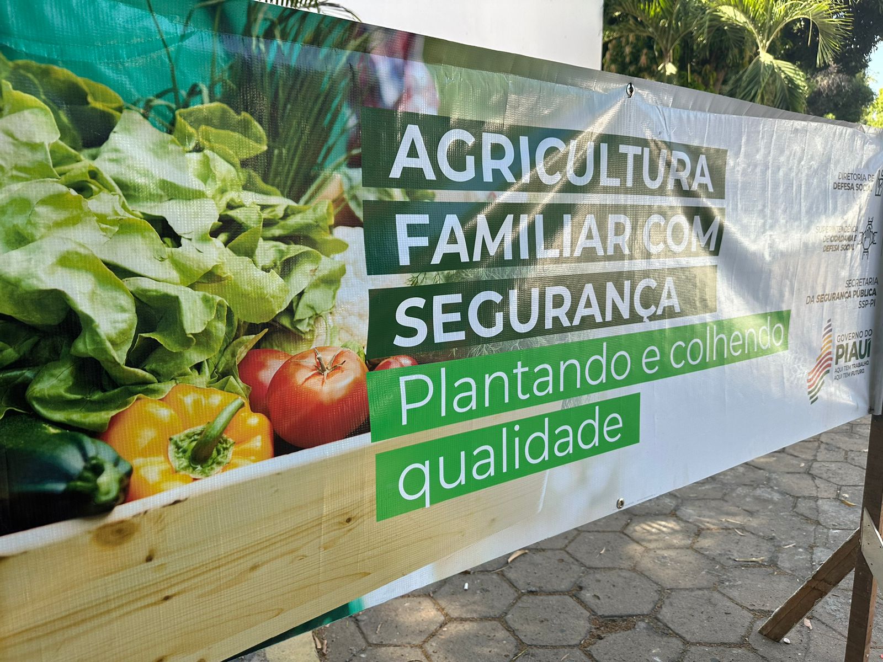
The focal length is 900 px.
please estimate depth for the hexagonal paving stone near (549, 620)
No need to be exact. Reply in plain English.
Answer:
About 9 feet.
closer to camera: the wooden plank near (813, 590) or the spot at (29, 406)? Reply in plain English.
Answer:
The spot at (29, 406), by the look of it.
Depth-wise, the spot at (453, 94) or the spot at (660, 358): which comes first? Reply in plain English.
Answer:
Going with the spot at (453, 94).
Please tell me the depth of the spot at (583, 158) as seen from the camera. No need to be exact. Reply in plain English.
Answer:
That's 6 feet.
Estimate the real-world distance between the spot at (660, 358) and the hexagonal paving stone near (549, 620). No need to be exact. Reply in plain English.
Answer:
About 4 feet.
If I drew a straight line from the wooden plank near (813, 590) to the spot at (583, 158), how long would it be? No need to be exact. Reply in plain English.
Answer:
5 feet or so.
